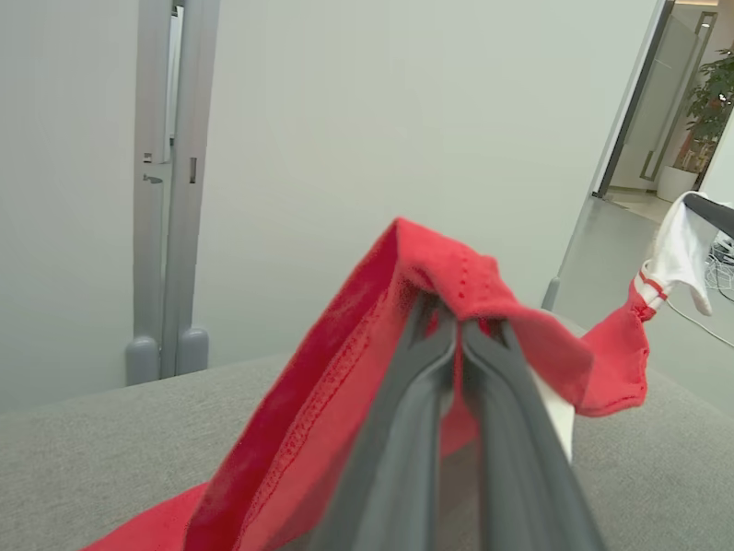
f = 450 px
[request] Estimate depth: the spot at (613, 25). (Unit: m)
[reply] Around 0.89 m.
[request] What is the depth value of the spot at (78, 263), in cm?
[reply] Around 60 cm.
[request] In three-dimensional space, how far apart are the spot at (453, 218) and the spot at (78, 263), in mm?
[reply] Around 613 mm.
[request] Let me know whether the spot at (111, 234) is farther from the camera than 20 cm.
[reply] Yes.
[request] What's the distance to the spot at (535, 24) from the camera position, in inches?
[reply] Around 31 in.
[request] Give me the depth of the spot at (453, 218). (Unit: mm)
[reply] Around 901 mm.
